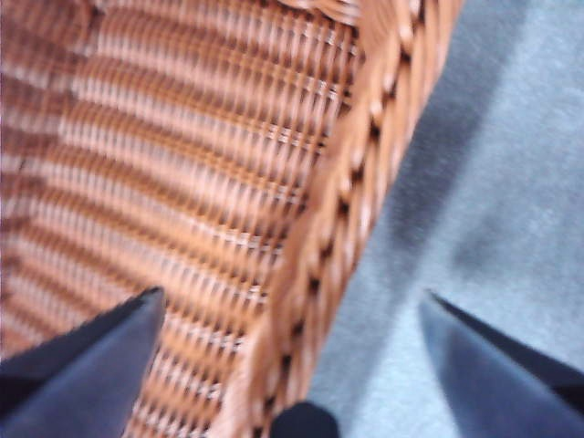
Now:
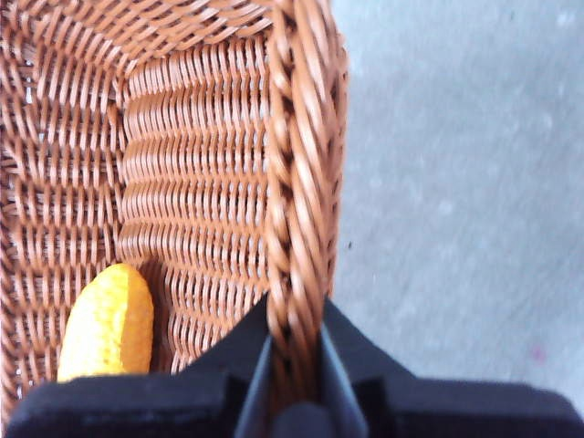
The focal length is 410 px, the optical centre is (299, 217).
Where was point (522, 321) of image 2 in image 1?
out of view
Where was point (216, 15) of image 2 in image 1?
out of view
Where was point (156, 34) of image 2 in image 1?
out of view
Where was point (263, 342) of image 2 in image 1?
on the gripper
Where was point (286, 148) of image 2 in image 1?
moved
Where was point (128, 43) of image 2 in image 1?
out of view
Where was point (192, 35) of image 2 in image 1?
out of view
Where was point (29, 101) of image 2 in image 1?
out of view
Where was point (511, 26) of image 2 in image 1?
out of view
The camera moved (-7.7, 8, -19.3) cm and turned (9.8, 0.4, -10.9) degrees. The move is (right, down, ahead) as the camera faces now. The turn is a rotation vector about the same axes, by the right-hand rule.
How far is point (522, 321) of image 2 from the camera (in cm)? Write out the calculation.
Match in image 1: out of view, so can't triangulate
Depth ≈ 30.7 cm
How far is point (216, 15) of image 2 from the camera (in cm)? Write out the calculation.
Match in image 1: out of view, so can't triangulate
Depth ≈ 17.1 cm
